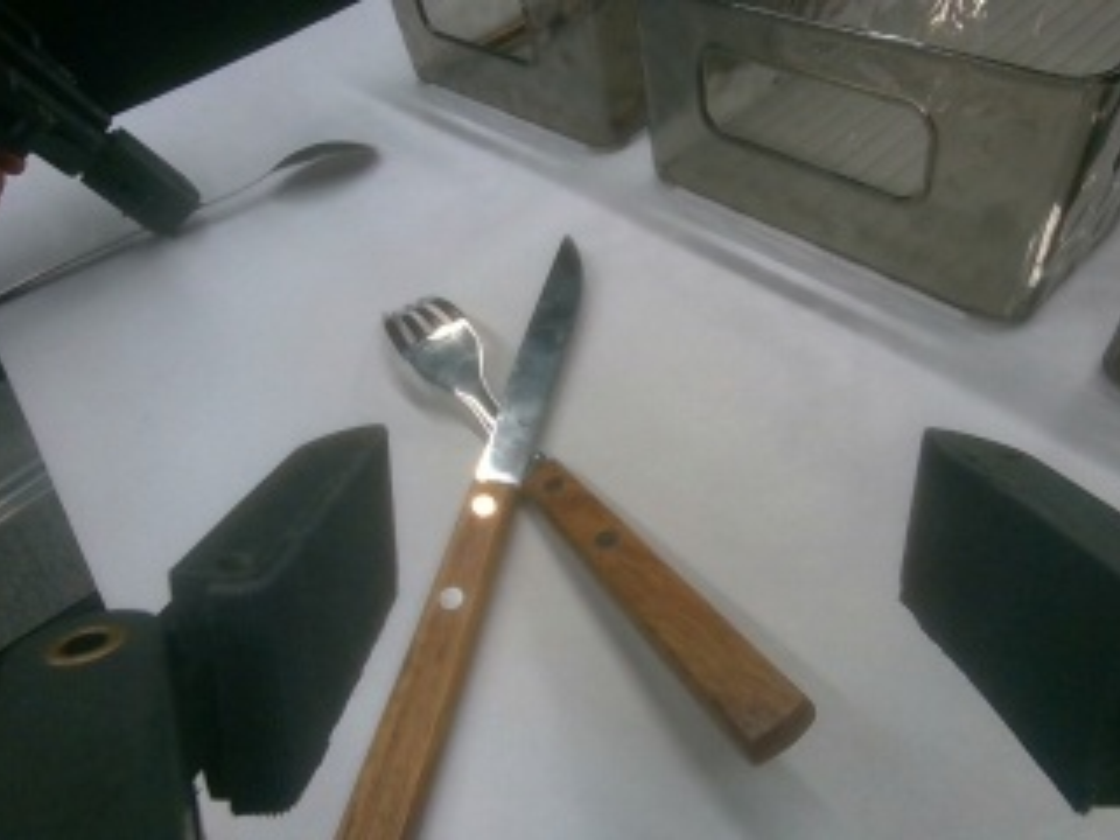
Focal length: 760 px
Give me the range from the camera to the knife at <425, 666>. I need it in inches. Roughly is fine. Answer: 7
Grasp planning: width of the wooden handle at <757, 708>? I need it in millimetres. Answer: 14
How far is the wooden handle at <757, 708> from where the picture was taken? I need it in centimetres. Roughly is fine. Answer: 14
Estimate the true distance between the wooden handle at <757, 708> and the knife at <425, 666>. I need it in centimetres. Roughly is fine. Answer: 8
